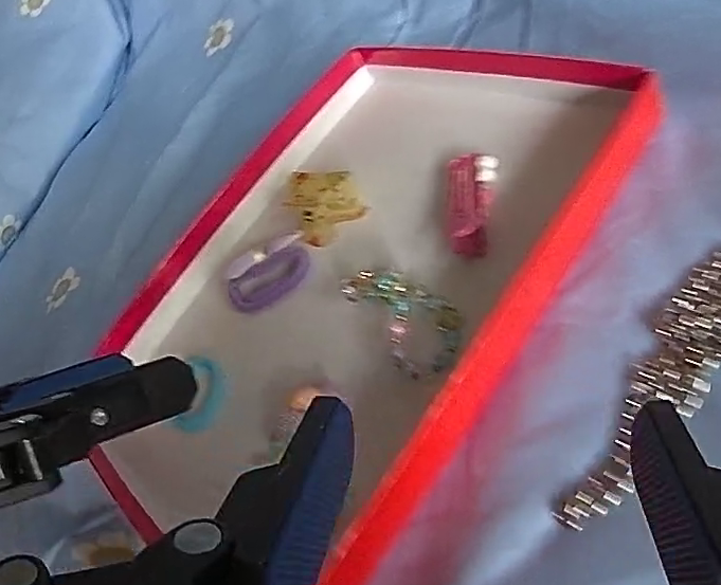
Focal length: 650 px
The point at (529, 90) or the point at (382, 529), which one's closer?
The nearer one is the point at (382, 529).
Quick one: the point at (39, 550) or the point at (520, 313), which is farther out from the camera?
Farther: the point at (39, 550)
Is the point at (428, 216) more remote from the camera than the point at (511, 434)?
Yes.
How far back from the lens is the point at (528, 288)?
Looks like 9.1 inches.
